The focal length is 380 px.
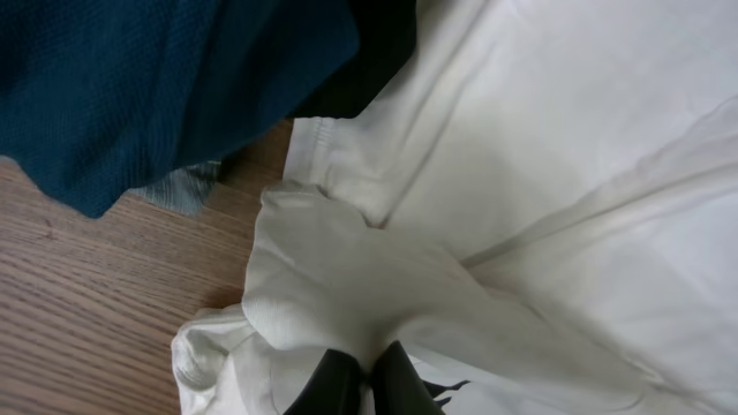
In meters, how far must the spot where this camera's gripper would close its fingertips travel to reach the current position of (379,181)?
0.116

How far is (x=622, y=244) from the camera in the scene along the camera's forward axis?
23.5 centimetres

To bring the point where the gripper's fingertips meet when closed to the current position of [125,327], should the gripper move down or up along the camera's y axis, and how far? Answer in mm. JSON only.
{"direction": "down", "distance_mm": 32}

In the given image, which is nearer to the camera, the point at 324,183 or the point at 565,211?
the point at 324,183

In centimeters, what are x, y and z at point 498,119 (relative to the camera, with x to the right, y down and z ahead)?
(7.1, -4.9, 20.5)

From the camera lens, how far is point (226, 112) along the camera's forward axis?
0.107 metres

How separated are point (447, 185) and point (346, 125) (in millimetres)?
66

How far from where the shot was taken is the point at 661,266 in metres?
0.245

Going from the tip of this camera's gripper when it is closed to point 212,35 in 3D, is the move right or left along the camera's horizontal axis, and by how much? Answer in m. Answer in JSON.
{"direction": "left", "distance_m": 0.035}

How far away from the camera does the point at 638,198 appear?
228 millimetres

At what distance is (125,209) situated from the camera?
18.6 cm

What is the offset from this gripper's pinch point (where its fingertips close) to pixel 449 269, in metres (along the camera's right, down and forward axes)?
(0.045, 0.000, 0.111)

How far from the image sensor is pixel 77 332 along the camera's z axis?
0.655 feet

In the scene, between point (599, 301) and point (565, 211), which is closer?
point (565, 211)

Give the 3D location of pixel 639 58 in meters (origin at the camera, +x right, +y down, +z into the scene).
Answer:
(0.149, -0.083, 0.204)

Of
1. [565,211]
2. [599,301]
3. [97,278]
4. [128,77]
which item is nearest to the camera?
[128,77]

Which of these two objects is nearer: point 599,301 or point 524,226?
point 524,226

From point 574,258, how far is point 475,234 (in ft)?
0.227

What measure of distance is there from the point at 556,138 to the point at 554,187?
28mm

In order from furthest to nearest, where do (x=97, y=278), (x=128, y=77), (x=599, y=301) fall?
(x=599, y=301) → (x=97, y=278) → (x=128, y=77)

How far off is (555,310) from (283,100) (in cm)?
21.5

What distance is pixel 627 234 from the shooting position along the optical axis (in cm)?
23.4

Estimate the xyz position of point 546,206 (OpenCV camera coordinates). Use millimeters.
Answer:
(105, -1, 221)

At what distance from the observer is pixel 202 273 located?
0.202m

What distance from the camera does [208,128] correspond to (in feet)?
0.343

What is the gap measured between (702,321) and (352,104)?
0.295 metres
